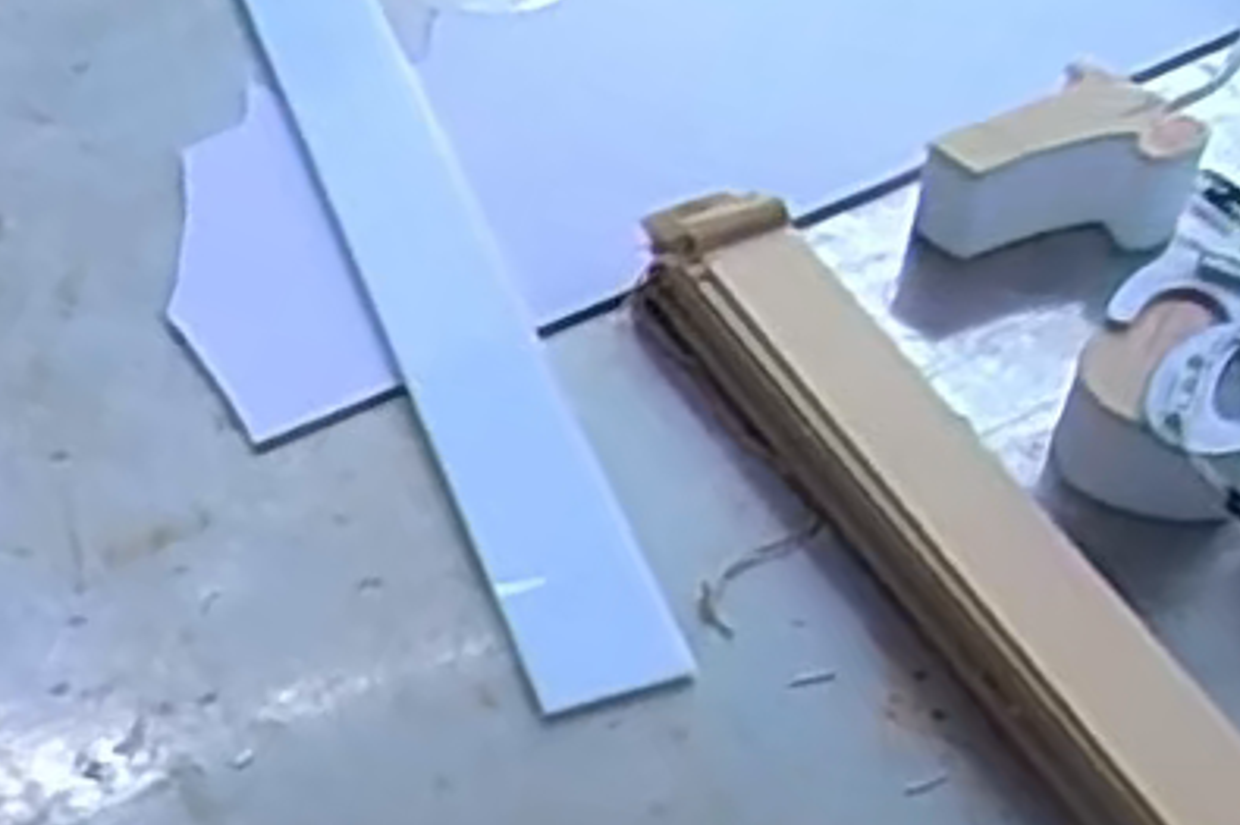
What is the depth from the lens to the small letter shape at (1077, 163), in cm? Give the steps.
Edge pixels: (921, 169), (1203, 156)
True span parallel to the image plane: about 10.4 cm
Span in pixels = sqrt((1203 - 921)^2 + (169 - 156)^2) = 282 px
Focal length: about 1940 px
Depth = focal length * true span / span in pixels = 1940 * 10.4 / 282 = 71.5 cm
